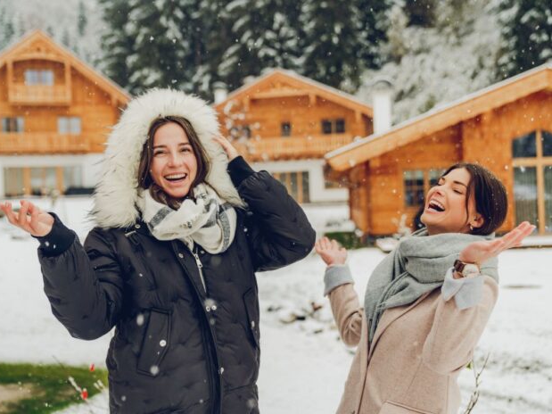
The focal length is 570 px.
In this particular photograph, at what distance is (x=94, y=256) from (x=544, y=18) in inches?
748

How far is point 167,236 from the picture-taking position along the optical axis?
173cm

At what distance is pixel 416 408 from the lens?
5.42ft

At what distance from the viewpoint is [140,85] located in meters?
27.8

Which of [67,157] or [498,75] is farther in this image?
[67,157]

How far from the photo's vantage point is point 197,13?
2916 cm

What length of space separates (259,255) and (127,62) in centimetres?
2830

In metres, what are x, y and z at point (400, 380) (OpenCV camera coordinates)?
(0.37, 0.51, 1.68)

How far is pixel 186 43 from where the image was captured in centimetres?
2881

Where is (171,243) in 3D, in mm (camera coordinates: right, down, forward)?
(-325, 113, 1776)

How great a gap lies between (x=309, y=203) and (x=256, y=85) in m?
4.64

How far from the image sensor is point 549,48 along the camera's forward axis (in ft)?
55.9

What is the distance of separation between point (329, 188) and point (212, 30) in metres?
12.5

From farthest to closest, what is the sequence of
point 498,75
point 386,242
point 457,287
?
point 498,75 → point 386,242 → point 457,287

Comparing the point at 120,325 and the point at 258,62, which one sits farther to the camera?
the point at 258,62

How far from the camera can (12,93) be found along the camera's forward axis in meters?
22.5

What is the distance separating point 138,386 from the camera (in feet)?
5.66

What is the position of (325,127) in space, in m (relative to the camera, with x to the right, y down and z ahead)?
(1.86, -2.97, 21.10)

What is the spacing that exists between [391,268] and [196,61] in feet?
94.1

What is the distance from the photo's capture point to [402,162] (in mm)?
11105

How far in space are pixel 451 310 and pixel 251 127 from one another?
1865cm

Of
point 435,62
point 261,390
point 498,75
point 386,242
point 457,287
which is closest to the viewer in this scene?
point 457,287
